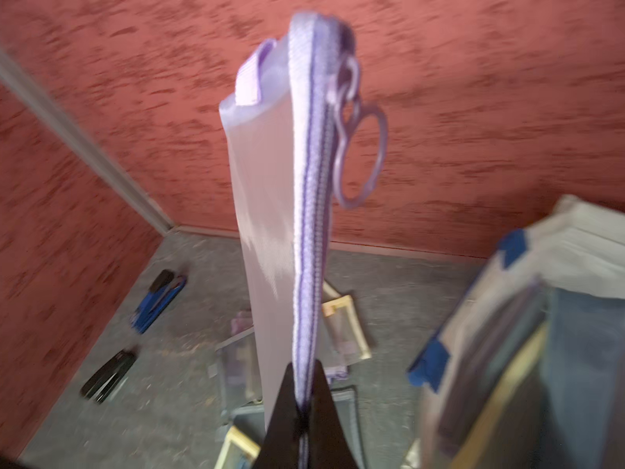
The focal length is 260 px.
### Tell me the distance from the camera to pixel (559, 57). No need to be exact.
roughly 0.27 meters

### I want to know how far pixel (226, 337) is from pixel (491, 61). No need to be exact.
roughly 0.61 meters

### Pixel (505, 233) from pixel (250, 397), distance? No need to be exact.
roughly 0.51 meters

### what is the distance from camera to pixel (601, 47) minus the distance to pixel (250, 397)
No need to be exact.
roughly -0.20 meters

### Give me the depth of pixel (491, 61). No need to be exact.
roughly 0.29 meters

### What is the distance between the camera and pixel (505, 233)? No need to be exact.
roughly 0.47 meters

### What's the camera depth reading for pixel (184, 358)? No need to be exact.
roughly 0.56 meters

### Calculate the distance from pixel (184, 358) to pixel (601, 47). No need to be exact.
roughly 0.75 meters

